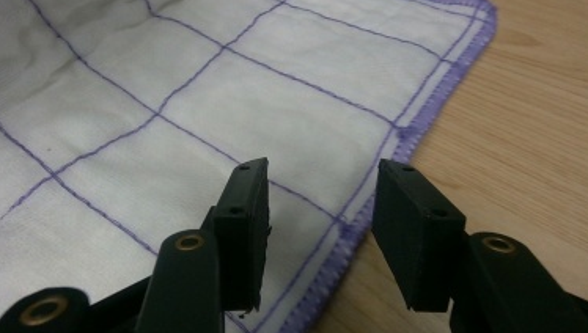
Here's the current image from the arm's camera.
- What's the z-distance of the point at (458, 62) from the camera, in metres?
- 0.155 metres
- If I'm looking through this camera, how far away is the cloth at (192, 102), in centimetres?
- 14.4 centimetres
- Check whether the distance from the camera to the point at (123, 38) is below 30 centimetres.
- yes
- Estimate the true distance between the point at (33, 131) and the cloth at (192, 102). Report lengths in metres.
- 0.066 metres
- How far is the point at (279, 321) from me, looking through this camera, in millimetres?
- 99 millimetres
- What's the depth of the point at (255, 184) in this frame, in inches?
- 3.2 inches
